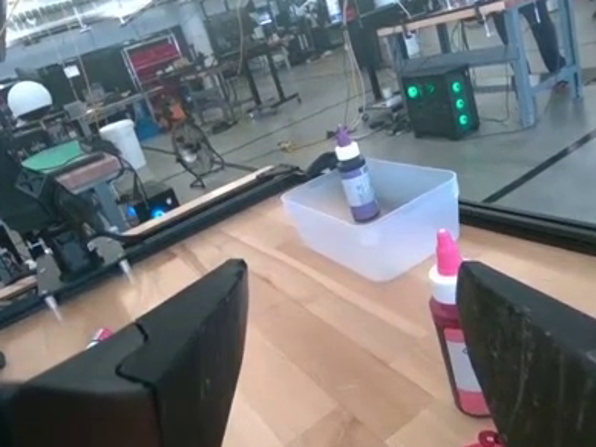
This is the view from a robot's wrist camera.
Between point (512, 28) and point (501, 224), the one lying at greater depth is point (512, 28).
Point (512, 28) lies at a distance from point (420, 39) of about 694 mm.
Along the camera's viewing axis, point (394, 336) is 400 mm out.
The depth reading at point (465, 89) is 3400 mm.
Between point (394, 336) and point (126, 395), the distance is 366 mm.
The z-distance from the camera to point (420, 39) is 3634 mm.
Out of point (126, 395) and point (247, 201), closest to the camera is point (126, 395).
